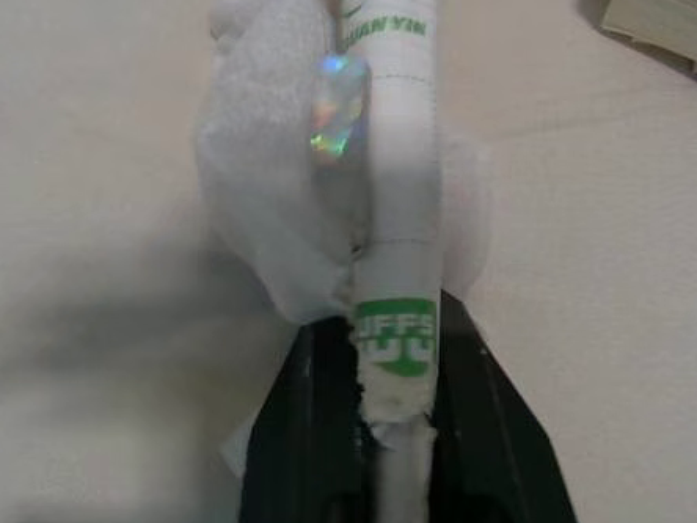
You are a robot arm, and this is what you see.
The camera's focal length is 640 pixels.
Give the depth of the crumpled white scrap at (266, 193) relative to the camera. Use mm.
87 millimeters.
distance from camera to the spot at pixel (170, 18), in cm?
12 centimeters.
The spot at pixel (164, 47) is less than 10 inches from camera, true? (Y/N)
Y.
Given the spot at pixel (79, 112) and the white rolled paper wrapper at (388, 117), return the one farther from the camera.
The spot at pixel (79, 112).
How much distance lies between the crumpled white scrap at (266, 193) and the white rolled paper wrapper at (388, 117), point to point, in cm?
2 centimeters.
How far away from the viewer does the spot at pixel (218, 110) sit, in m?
0.09 meters.
